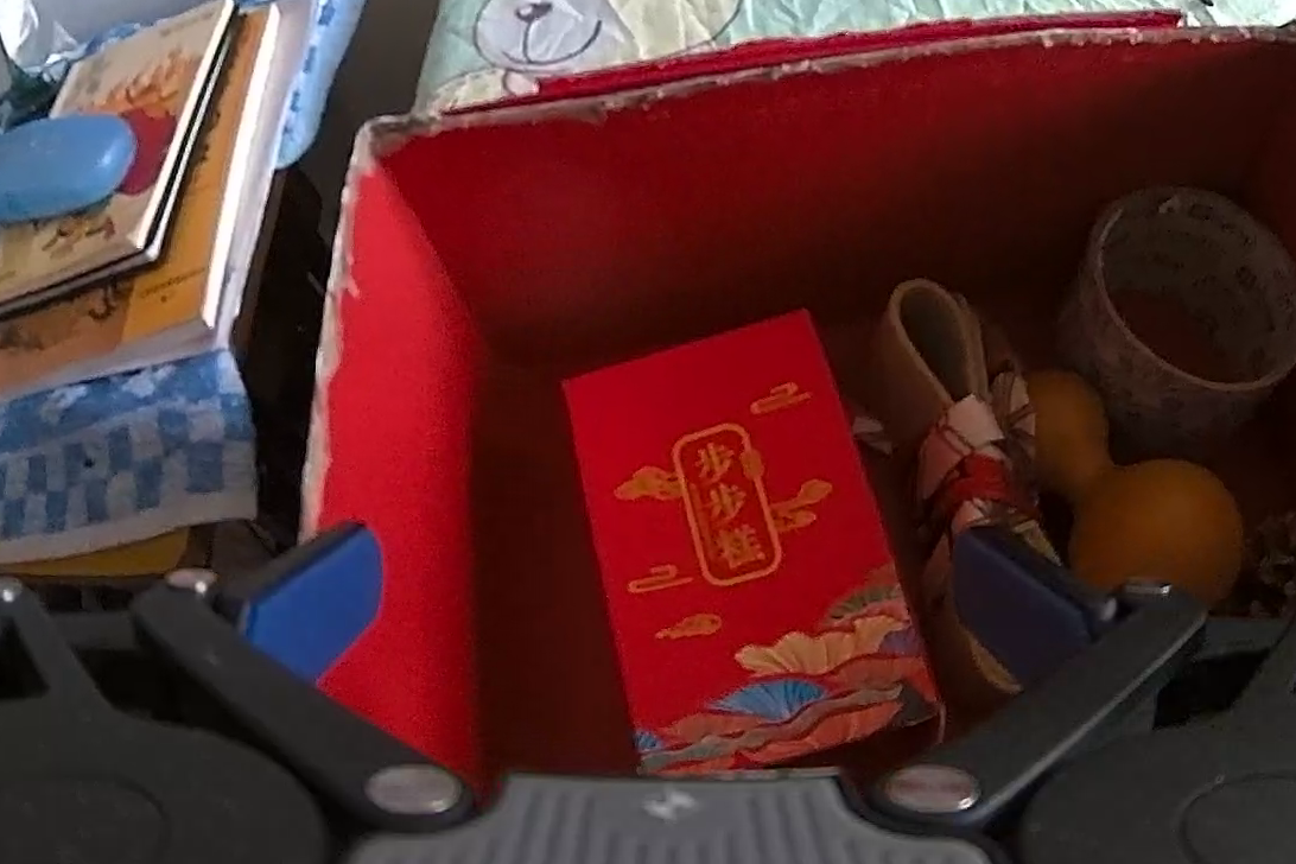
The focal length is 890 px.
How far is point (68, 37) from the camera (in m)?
0.56
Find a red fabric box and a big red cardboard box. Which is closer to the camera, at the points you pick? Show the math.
Red fabric box: at (751, 585), depth ≈ 23.3 cm
Big red cardboard box: at (520, 248), depth ≈ 27.4 cm
Depths: 23.3 < 27.4
Closer to the camera: red fabric box
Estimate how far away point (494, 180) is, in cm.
24.6
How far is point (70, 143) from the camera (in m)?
0.39
